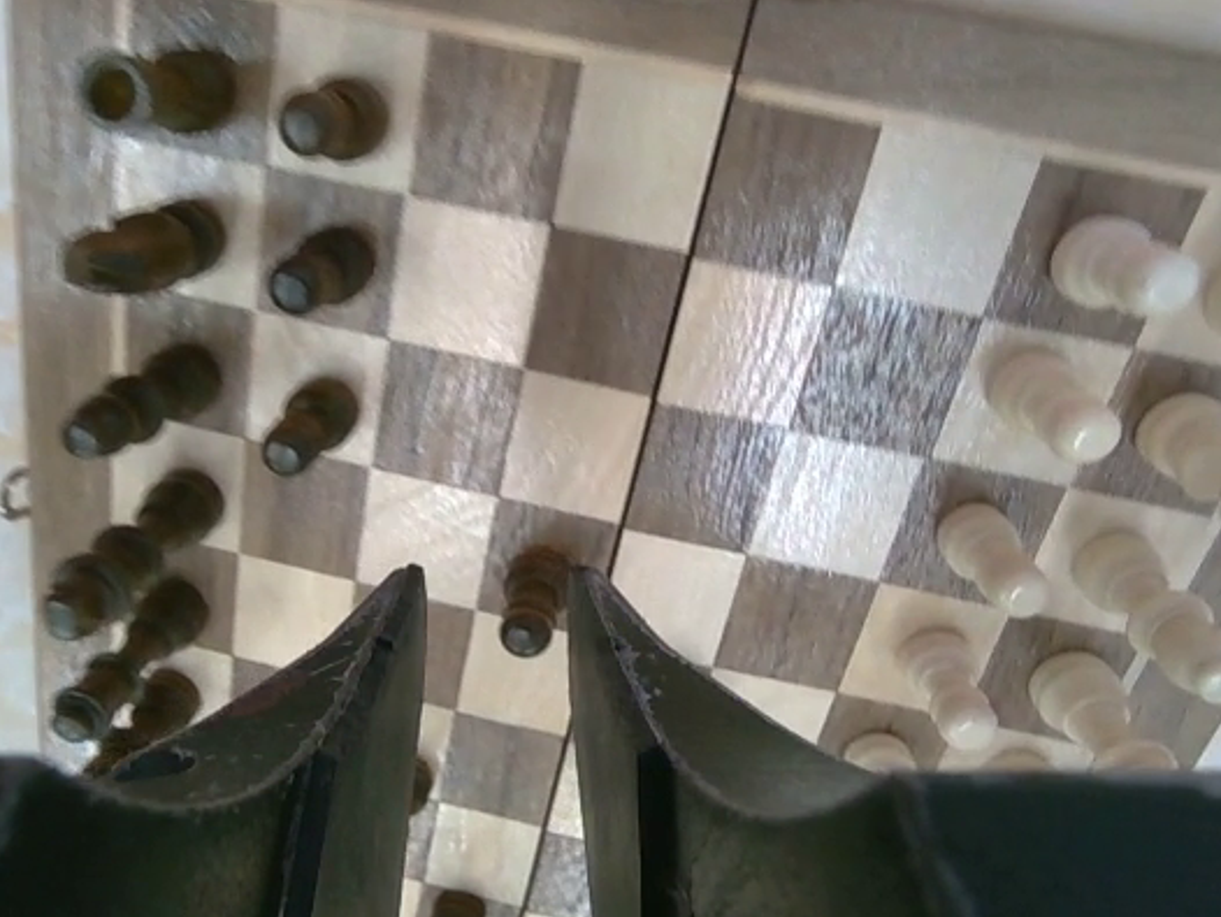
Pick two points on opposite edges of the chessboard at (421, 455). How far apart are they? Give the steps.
True size: about 24.8 cm
Edge pixels: (31, 455), (1138, 455)
Size in the image = 1138 - 31 = 1107 px
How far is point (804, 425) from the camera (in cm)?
19.1
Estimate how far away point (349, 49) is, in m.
0.174
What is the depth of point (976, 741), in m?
0.183
